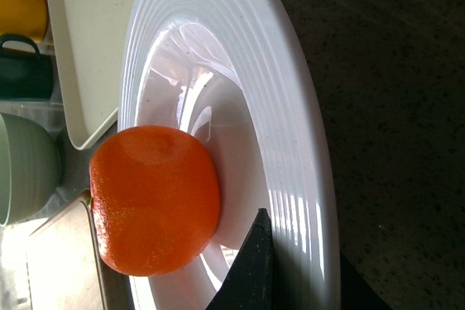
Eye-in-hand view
estimated depth of the orange (m) = 0.142
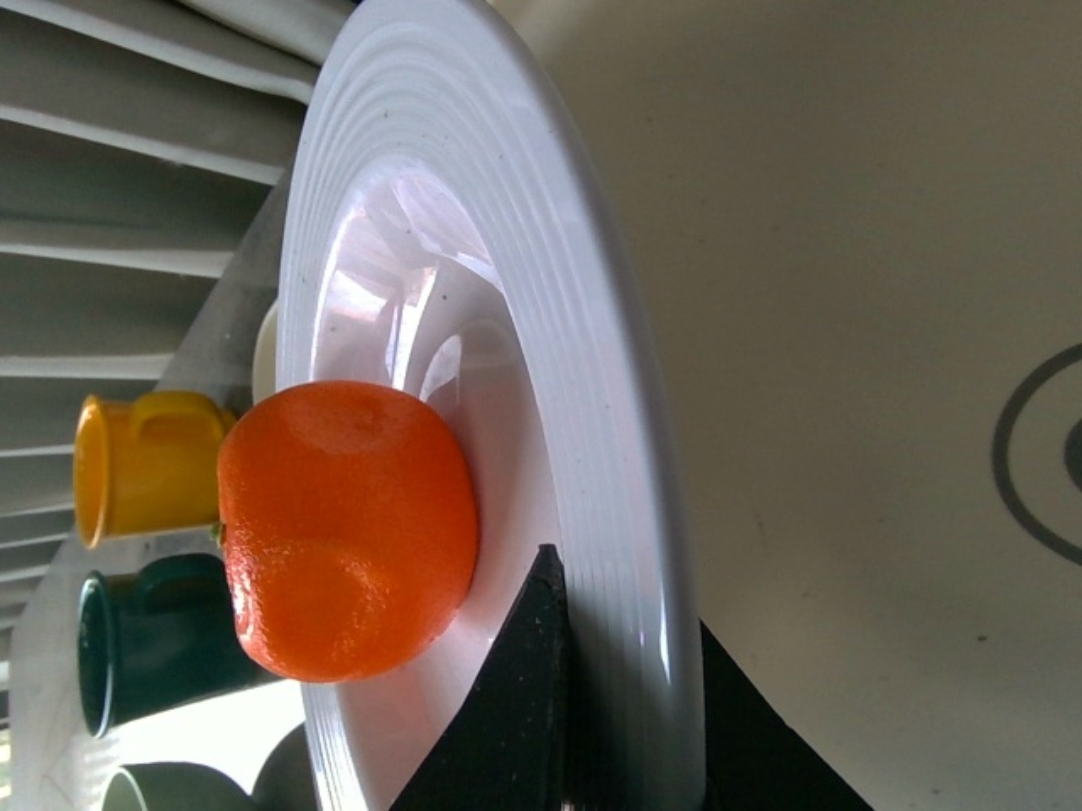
estimated depth of the plate at 457,274 (m) = 0.159
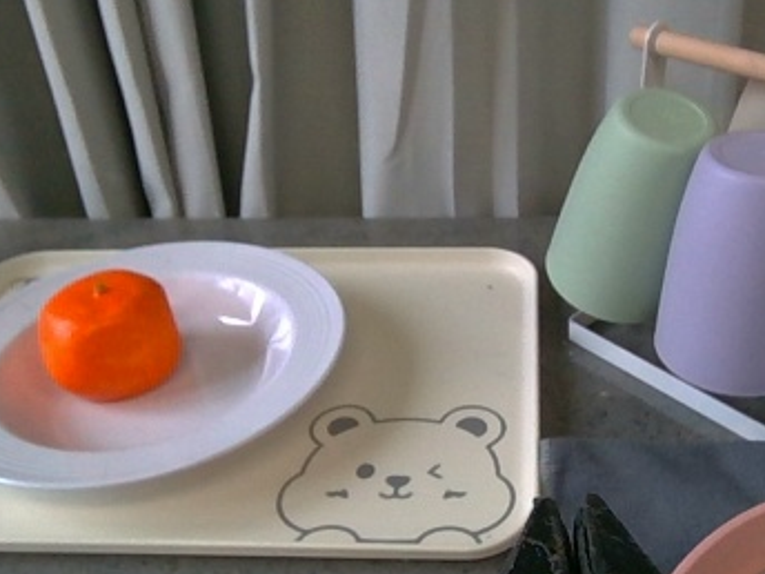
estimated depth of the orange (m) = 0.463
